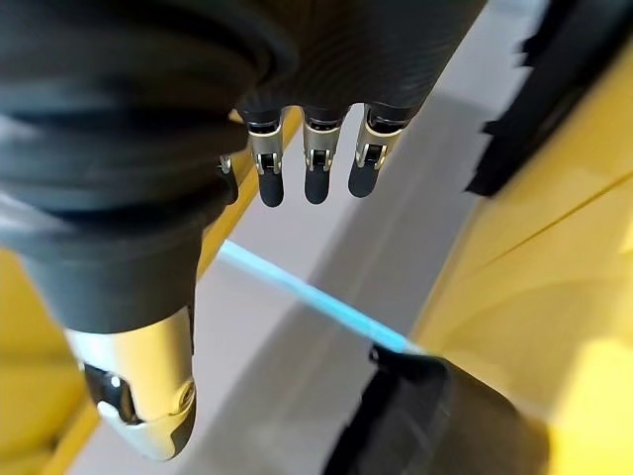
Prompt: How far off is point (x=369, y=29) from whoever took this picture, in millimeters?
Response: Roughly 68 millimeters

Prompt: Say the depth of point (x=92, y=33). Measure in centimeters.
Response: Roughly 3.8 centimeters

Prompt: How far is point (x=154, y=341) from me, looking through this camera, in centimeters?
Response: Roughly 7.7 centimeters

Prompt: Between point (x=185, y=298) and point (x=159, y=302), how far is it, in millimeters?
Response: Roughly 7 millimeters

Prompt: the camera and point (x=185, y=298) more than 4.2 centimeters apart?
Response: Yes

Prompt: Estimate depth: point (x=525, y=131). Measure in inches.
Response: Roughly 13.9 inches

